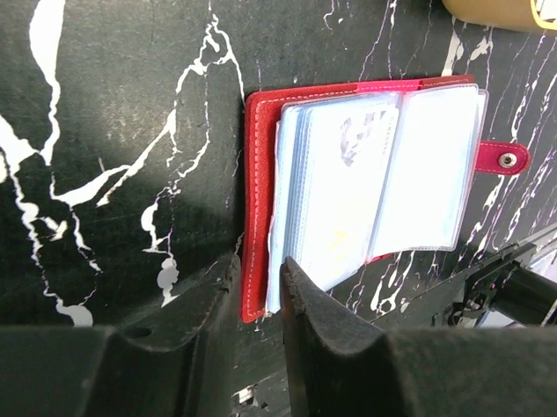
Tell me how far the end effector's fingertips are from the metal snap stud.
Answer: 18.2 centimeters
